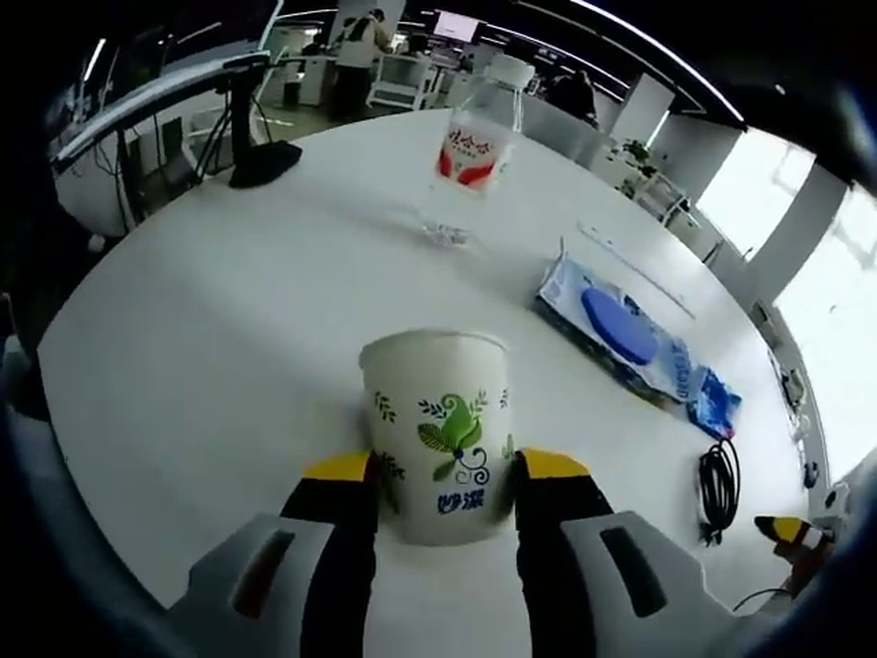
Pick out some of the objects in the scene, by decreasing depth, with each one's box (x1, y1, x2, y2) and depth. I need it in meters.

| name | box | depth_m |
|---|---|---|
| green potted plant | [622, 140, 658, 178] | 2.408 |
| white chair | [633, 173, 687, 226] | 2.280 |
| blue wet wipes pack | [537, 254, 700, 403] | 0.248 |
| clear plastic bottle | [421, 55, 534, 245] | 0.185 |

